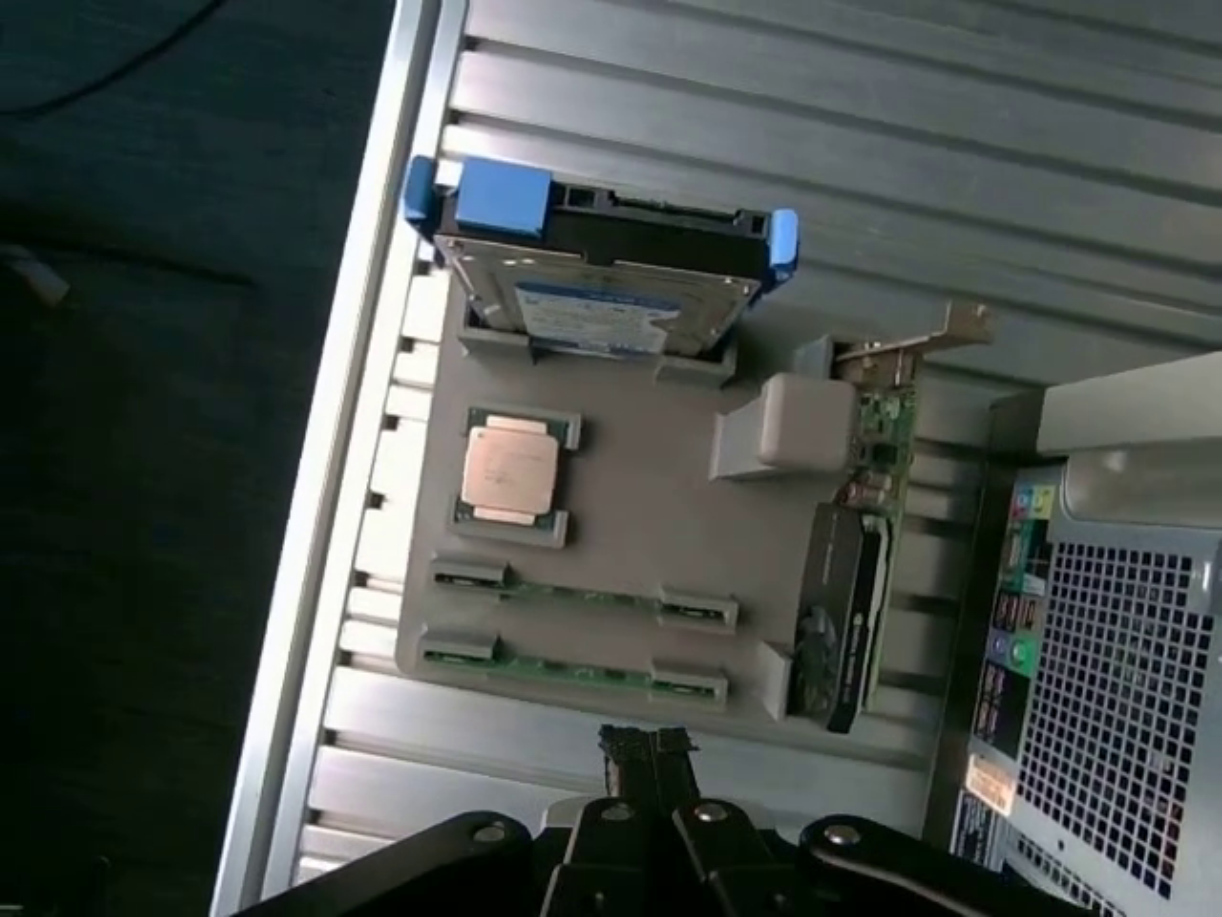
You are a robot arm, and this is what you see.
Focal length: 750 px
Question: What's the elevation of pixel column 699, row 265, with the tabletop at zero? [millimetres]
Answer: Its height is 158mm.

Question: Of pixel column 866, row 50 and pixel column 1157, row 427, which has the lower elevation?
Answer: It's pixel column 866, row 50.

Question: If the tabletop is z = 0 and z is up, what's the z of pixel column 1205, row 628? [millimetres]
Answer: It's 141mm up.

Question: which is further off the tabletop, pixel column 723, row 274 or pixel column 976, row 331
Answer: It's pixel column 723, row 274.

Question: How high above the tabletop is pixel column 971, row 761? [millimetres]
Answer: Its height is 23mm.

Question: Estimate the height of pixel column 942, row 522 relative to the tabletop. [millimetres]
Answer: It's 0mm up.

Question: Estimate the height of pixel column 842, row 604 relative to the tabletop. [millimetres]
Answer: It's 77mm up.

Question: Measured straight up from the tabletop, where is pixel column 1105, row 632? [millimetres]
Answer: It's 98mm up.

